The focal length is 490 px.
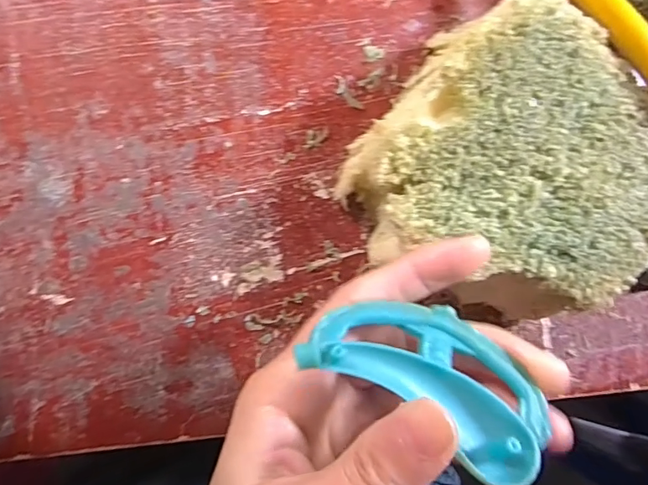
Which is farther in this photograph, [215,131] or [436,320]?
[215,131]

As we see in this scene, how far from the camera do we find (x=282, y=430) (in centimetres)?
13.9

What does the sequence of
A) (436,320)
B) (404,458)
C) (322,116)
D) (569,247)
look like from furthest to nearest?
(322,116), (569,247), (436,320), (404,458)

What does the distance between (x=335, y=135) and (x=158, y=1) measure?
0.270 ft

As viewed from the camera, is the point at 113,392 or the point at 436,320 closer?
the point at 436,320

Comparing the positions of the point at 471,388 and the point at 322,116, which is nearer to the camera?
the point at 471,388

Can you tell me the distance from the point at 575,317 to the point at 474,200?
0.319 ft

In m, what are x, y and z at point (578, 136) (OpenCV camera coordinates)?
(0.086, -0.036, 0.171)

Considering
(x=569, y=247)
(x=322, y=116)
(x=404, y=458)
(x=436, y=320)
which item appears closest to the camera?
(x=404, y=458)

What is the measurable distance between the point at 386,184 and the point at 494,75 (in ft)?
0.161

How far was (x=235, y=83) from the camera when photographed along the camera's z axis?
187 mm

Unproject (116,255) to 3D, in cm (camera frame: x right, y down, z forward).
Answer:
(-8.0, 0.5, 18.4)

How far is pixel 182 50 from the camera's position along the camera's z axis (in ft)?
0.600

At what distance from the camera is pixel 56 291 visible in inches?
7.06

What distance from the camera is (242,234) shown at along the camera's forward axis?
0.192 m

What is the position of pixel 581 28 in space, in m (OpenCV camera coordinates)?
(0.084, -0.070, 0.167)

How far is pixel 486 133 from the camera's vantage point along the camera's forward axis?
16.4 centimetres

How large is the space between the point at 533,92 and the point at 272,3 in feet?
0.329

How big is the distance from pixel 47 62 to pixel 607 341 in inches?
10.19

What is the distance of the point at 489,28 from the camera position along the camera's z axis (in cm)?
16.2

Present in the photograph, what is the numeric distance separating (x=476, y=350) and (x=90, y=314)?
14.0cm

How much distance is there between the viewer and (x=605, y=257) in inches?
6.93

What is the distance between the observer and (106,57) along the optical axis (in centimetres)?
17.7
